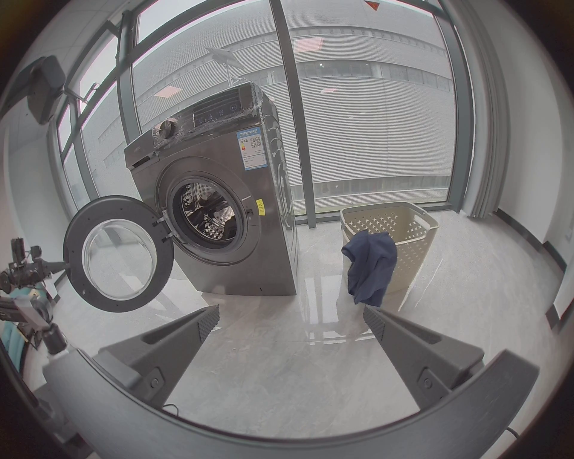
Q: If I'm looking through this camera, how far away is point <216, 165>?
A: Roughly 0.422 metres.
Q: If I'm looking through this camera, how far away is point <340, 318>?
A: Roughly 0.582 metres.
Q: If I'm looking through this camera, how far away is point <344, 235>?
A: Roughly 0.604 metres.
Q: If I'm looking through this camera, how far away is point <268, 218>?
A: Roughly 0.499 metres.
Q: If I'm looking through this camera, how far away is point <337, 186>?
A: Roughly 1.210 metres.
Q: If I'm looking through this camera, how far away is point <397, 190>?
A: Roughly 1.179 metres.
